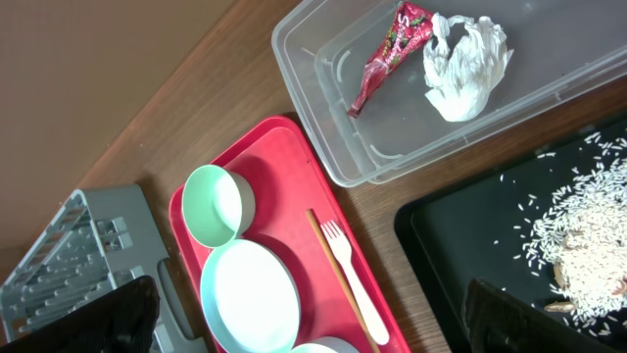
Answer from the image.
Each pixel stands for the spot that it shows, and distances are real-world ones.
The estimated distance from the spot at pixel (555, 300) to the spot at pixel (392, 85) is 270 mm.
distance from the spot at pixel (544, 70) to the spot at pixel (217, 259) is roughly 475 mm
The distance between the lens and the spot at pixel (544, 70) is 298 mm.
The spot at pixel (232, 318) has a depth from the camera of 496 mm.
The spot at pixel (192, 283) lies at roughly 547 mm from the camera.
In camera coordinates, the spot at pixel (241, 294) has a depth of 486 mm.
